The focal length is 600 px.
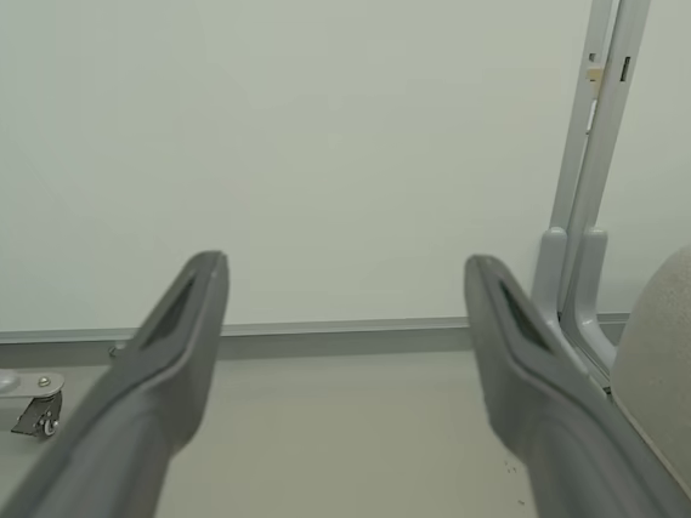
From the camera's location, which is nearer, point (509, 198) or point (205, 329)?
point (205, 329)

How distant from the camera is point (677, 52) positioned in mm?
838

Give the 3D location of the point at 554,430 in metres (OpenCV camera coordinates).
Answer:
(0.026, 0.021, 0.075)

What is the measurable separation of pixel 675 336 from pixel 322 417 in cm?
47.0

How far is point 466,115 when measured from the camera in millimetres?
835

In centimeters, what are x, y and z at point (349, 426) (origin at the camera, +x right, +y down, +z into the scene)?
(0.6, 23.7, 85.1)

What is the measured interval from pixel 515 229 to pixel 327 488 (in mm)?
474

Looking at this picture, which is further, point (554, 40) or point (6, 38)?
point (554, 40)

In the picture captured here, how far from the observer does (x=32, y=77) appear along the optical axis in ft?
2.372

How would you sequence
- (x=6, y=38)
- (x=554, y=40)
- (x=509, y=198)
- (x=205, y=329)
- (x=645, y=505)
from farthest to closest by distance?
(x=509, y=198), (x=554, y=40), (x=6, y=38), (x=205, y=329), (x=645, y=505)

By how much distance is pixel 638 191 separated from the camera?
3.041 ft

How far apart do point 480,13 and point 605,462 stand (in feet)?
2.639

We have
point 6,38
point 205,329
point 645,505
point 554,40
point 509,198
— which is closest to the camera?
point 645,505

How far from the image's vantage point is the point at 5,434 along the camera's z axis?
800mm

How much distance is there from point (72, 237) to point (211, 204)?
0.202 m

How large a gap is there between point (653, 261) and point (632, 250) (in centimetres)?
4.8

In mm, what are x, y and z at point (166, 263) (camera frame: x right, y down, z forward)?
(-261, 6, 863)

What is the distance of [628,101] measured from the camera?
860 millimetres

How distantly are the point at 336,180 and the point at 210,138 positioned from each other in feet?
0.608

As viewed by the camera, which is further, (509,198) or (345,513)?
(509,198)

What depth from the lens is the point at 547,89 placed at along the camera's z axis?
0.837 meters

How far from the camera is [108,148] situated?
77.8 cm

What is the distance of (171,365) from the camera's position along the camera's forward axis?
80mm
